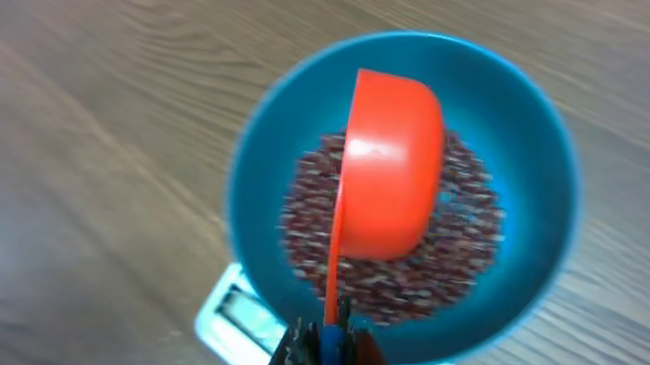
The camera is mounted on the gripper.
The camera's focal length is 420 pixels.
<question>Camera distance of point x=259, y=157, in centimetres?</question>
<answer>24.0 centimetres</answer>
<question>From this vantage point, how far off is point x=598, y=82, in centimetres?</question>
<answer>29.6 centimetres</answer>
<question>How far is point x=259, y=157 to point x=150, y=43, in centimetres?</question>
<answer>24.1 centimetres</answer>
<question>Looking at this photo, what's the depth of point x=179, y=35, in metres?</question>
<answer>0.403 metres</answer>
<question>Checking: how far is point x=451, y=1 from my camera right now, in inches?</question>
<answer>13.6 inches</answer>
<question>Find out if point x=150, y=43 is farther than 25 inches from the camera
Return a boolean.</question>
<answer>false</answer>
